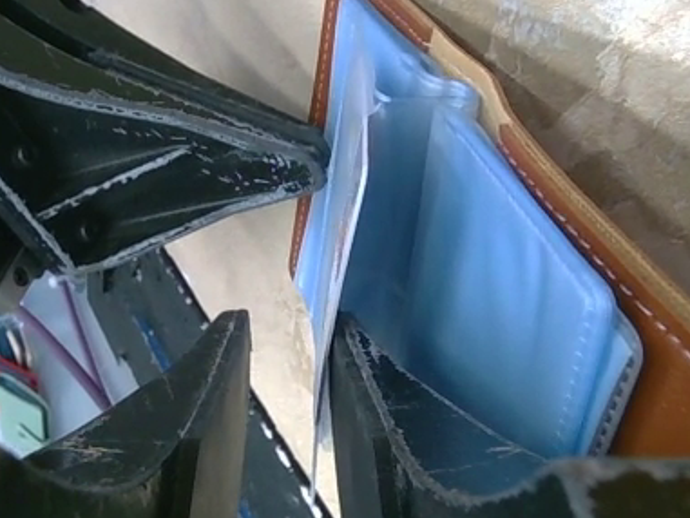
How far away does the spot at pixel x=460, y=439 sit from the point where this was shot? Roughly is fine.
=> roughly 0.08 metres
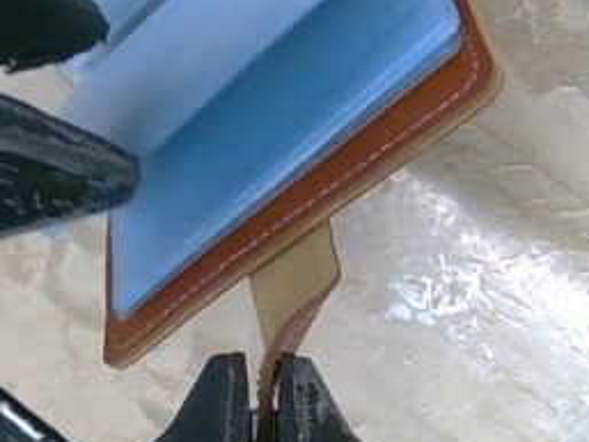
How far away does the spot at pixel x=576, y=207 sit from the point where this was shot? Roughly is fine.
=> roughly 0.21 metres
